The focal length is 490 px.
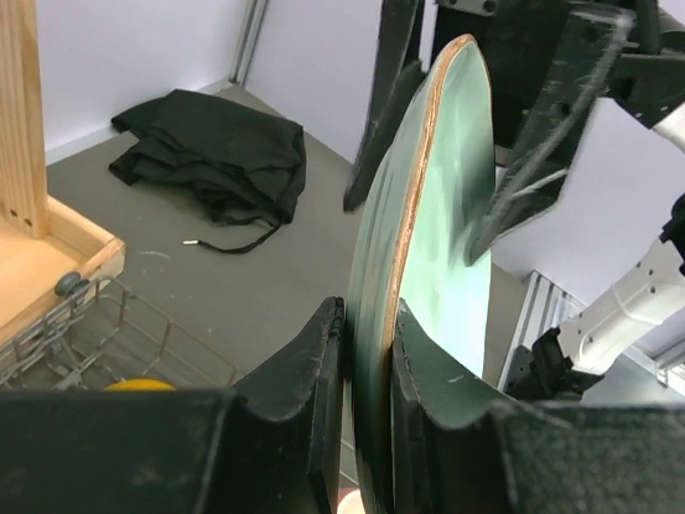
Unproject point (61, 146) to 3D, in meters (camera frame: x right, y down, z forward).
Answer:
(-0.410, -0.161, 0.714)

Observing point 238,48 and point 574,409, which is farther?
point 238,48

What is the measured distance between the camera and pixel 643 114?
31.5 centimetres

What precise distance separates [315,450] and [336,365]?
0.03 metres

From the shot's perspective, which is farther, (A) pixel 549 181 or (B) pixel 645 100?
(B) pixel 645 100

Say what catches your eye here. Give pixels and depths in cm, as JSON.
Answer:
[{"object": "black cloth", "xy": [214, 165], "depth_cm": 71.1}]

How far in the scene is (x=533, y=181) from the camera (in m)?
0.23

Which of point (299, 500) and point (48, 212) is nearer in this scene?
point (299, 500)

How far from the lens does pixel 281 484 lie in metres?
0.06

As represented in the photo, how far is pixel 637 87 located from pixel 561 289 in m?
0.73

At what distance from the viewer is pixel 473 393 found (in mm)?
76

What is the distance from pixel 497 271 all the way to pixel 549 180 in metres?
0.70

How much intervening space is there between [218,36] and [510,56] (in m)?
0.80

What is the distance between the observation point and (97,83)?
2.350ft

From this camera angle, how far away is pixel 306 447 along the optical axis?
0.06 meters

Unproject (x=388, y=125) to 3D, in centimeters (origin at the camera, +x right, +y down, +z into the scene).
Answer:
(2.3, -6.7, 24.3)

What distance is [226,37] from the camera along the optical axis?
0.91 metres

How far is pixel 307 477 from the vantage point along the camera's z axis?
6.3 centimetres
